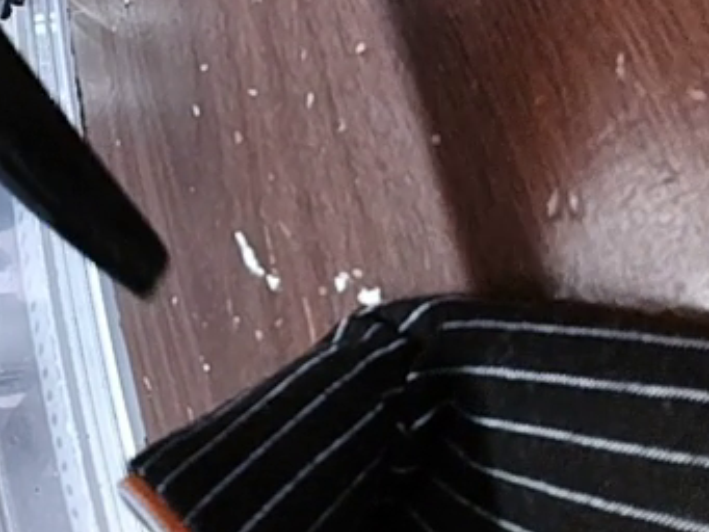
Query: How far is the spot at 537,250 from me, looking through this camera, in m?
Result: about 0.076 m
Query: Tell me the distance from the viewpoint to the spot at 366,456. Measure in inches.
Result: about 3.1 in
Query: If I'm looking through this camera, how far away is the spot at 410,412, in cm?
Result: about 8.4 cm
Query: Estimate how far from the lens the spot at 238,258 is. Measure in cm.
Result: about 13.6 cm
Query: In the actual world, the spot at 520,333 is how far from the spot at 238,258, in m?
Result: about 0.075 m
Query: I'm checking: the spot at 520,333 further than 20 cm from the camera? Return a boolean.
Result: false
